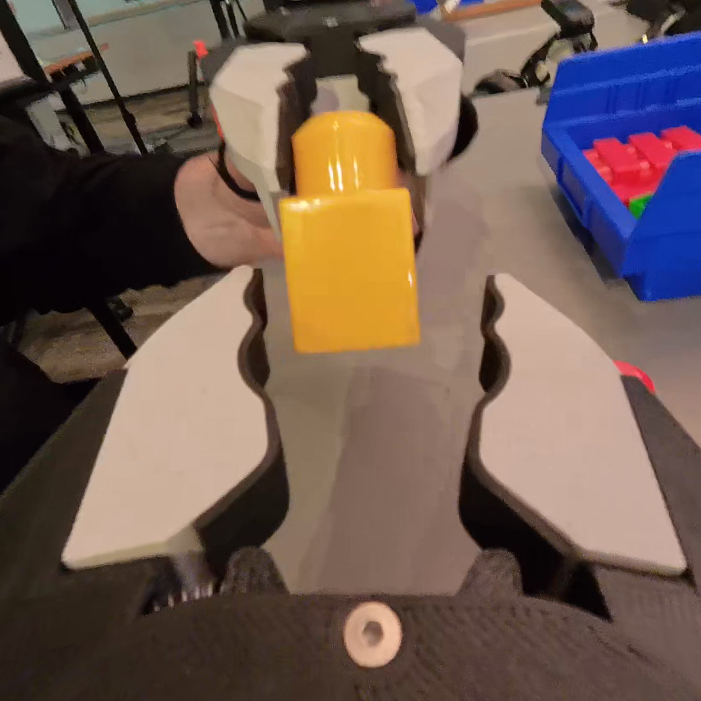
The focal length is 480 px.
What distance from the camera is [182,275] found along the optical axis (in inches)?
14.33

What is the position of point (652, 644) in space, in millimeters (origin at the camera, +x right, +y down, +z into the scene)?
(34, 32, 55)

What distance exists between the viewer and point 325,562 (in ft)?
0.72

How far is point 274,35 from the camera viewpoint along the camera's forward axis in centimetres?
17.3

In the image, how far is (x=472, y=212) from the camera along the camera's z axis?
40.7 cm

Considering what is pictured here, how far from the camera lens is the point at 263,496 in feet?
0.24

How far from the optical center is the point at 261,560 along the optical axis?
0.210ft

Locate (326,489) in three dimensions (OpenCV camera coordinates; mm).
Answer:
(-11, 66, 245)

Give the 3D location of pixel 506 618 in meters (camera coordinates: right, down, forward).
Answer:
(0.017, 0.028, 0.054)

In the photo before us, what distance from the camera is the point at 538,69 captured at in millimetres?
771

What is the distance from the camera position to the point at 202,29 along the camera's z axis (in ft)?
14.32

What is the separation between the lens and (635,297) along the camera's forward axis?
0.29 m
